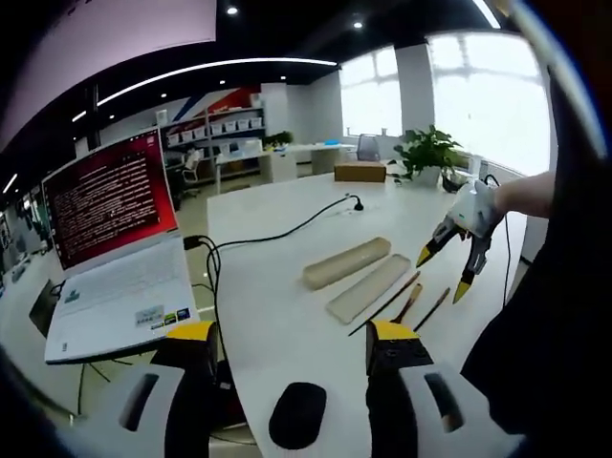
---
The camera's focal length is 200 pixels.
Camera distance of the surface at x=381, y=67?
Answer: roughly 93.7 inches
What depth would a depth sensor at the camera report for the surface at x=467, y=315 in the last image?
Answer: roughly 10.1 inches
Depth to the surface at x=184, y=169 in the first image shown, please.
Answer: roughly 155.1 inches
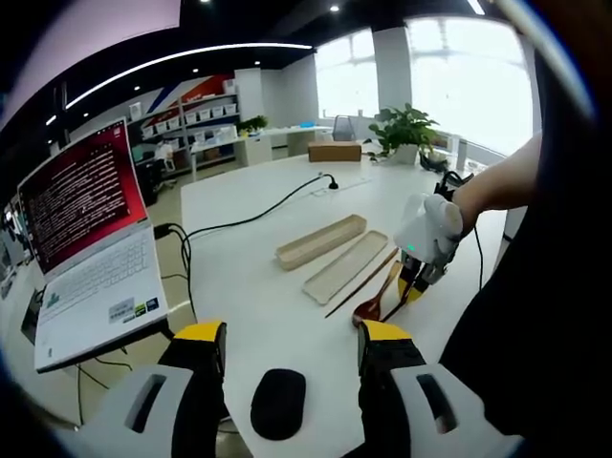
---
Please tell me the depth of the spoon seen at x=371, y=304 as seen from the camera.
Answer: roughly 11.3 inches
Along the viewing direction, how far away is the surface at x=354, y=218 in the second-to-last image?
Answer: roughly 24.9 inches
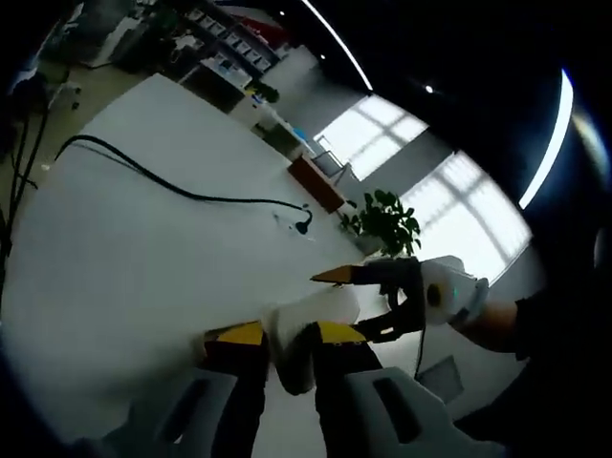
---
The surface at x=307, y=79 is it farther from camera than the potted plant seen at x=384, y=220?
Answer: yes
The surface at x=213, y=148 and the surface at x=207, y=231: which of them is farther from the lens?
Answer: the surface at x=213, y=148
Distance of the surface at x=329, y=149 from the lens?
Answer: roughly 144.2 inches
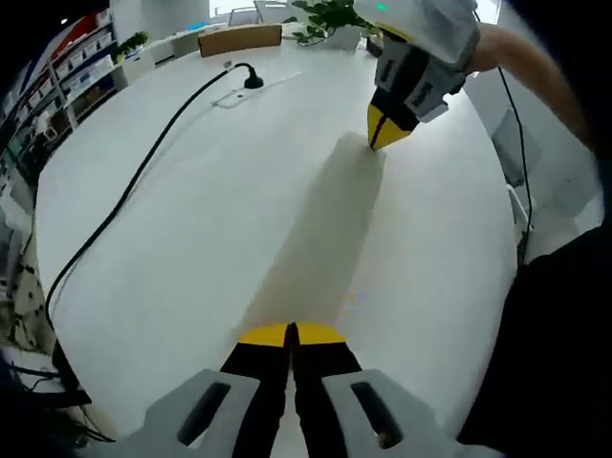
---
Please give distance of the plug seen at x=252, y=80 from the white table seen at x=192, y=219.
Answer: roughly 11.4 inches
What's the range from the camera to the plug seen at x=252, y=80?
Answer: roughly 11.3 inches
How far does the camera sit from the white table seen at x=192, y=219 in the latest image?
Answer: roughly 6.9 inches
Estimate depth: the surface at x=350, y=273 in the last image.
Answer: roughly 6.5 inches
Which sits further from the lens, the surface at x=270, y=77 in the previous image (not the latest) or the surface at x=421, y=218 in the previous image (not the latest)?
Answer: the surface at x=270, y=77 in the previous image (not the latest)
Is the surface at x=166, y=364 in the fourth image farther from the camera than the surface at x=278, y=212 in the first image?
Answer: no
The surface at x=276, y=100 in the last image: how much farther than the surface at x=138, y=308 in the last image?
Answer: roughly 5.9 inches
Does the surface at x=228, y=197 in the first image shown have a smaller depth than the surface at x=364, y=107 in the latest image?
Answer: no
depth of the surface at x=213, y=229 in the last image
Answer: roughly 6.8 inches
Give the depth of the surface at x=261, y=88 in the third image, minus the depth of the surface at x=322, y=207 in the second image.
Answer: 81.7 inches
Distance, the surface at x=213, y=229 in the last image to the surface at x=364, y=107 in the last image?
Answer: roughly 12.5 inches
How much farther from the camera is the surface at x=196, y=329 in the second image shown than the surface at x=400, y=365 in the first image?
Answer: 1.0 inches
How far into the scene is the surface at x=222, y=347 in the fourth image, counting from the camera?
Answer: roughly 5.1 inches
